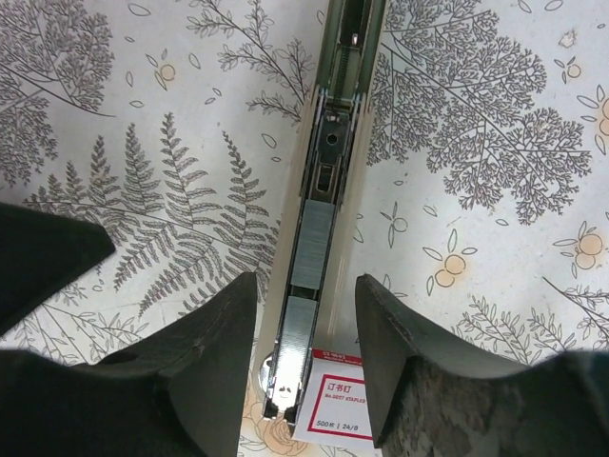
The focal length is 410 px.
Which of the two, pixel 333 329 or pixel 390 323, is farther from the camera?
pixel 333 329

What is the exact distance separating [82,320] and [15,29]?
5.80 inches

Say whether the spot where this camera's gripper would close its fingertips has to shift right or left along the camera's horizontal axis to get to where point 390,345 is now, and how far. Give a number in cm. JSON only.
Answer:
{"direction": "right", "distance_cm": 1.8}

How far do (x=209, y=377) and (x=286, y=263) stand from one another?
4.30 inches

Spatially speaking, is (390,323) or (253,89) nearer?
(390,323)

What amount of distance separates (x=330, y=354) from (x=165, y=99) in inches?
5.59

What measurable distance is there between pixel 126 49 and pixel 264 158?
0.277 feet

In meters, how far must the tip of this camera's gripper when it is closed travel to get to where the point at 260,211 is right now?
0.060

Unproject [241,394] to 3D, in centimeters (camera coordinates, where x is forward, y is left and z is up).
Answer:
(11.4, 1.8, -4.6)

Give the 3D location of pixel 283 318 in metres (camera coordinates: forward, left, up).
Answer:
(0.171, 0.009, -0.038)

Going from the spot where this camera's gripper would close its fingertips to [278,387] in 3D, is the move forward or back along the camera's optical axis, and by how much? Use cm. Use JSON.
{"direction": "forward", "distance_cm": 2.7}

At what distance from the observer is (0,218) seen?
0.390 ft

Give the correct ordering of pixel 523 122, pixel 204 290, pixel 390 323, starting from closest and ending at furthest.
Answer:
pixel 390 323 → pixel 523 122 → pixel 204 290

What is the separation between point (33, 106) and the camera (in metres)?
0.204

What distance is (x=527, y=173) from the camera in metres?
0.183

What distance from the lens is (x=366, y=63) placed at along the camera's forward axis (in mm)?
160

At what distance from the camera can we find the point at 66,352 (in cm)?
21.5

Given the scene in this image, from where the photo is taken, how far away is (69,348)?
0.705 ft

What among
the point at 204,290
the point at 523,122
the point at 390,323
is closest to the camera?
the point at 390,323

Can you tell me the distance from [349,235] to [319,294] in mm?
37

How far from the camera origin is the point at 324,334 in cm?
19.4

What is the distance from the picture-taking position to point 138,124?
19.9cm

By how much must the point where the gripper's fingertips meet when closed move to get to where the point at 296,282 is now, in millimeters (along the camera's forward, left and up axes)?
(17, 4, -2)

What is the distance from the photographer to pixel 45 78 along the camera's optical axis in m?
0.202

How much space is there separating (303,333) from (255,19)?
142mm

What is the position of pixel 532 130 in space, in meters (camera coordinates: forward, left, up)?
(0.181, -0.101, 0.043)
